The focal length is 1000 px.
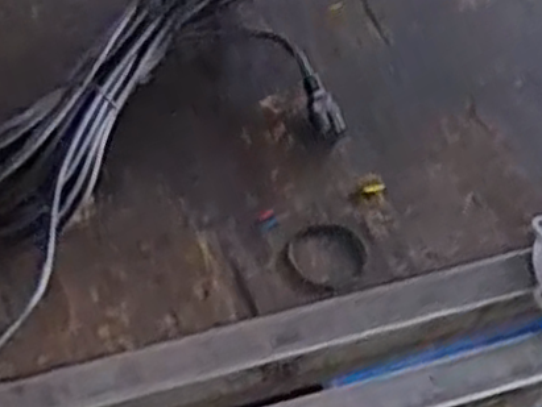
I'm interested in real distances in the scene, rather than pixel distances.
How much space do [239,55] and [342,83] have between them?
96 mm

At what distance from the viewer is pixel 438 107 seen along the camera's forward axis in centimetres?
88.5

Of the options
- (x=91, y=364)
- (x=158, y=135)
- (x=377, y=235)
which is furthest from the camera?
(x=158, y=135)

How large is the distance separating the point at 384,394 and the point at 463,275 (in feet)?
0.39

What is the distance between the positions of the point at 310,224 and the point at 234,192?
0.07 metres

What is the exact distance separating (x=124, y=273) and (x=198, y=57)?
229mm

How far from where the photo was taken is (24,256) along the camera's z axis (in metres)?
0.72

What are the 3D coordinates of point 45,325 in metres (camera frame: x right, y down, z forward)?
(-0.158, 0.085, 0.713)

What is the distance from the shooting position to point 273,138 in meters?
0.84

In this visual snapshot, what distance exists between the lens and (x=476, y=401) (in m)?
0.71

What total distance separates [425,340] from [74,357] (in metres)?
0.26

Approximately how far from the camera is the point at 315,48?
3.001 feet

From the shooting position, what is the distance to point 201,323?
0.73 meters

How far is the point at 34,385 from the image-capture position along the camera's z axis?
678 millimetres

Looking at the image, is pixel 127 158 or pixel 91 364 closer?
pixel 91 364

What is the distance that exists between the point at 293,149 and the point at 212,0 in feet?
0.54

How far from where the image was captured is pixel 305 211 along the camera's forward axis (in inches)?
31.31

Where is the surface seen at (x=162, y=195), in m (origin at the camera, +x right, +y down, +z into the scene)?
(-0.088, -0.007, 0.817)

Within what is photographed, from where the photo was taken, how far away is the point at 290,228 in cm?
78.8

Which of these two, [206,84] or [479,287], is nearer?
[479,287]

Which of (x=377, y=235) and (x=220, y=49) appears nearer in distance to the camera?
(x=377, y=235)

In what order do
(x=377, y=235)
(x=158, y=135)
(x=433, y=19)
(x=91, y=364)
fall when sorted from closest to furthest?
(x=91, y=364), (x=377, y=235), (x=158, y=135), (x=433, y=19)

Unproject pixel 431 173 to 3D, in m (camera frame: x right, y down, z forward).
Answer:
(0.135, -0.026, 0.831)
